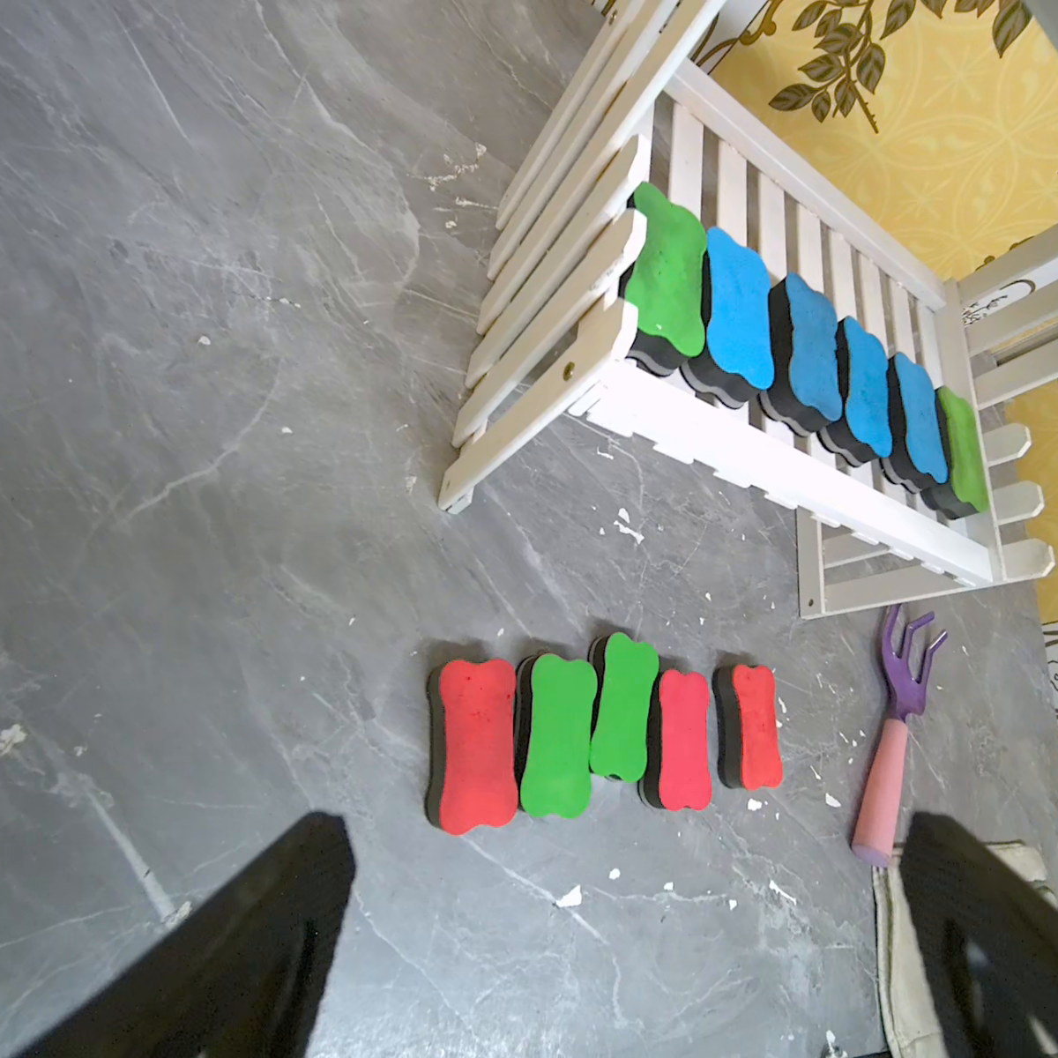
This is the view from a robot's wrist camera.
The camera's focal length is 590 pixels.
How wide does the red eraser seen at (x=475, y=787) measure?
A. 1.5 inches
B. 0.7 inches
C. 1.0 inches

A

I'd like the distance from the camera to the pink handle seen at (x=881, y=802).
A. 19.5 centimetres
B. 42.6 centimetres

B

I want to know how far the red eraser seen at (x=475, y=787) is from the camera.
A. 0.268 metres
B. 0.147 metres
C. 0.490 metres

A

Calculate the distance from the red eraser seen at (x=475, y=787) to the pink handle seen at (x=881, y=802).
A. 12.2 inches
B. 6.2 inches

A

